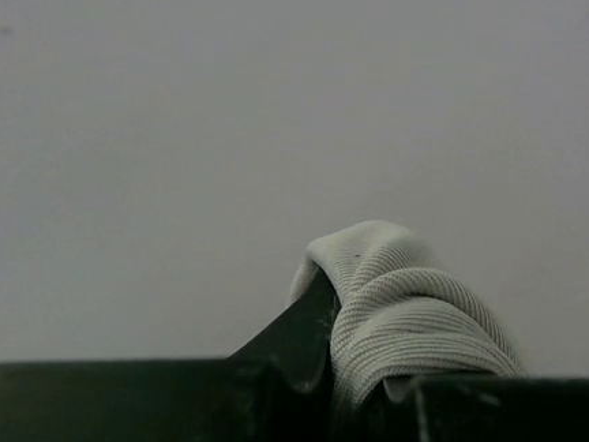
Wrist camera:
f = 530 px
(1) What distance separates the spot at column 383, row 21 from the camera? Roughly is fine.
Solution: 39 cm
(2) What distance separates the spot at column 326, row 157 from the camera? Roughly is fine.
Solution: 38 cm
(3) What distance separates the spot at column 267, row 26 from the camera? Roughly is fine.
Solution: 35 cm
